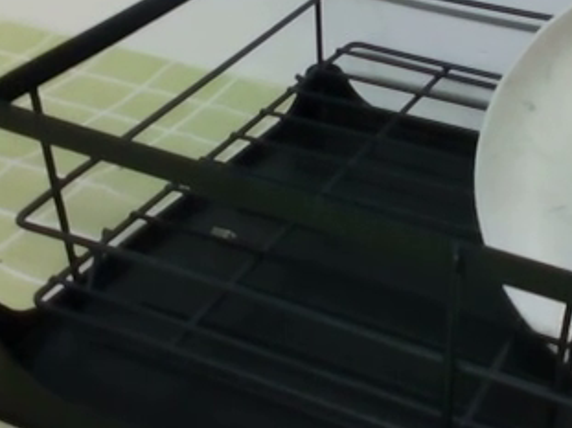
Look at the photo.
Along the optical axis, the surface at (228, 116) lies beyond the surface at (554, 195) by 238 mm.
In camera coordinates, the surface at (506, 127) has a depth of 396 mm.
The straight-line distance between the surface at (506, 127) and the surface at (157, 0) is 147 mm.
The estimated depth of the surface at (344, 327) from the camera is 453 mm.
Of the surface at (157, 0) and the surface at (228, 232), the lower depth value goes to the surface at (157, 0).
Along the camera's viewing axis, the surface at (274, 348) is 464 mm out.
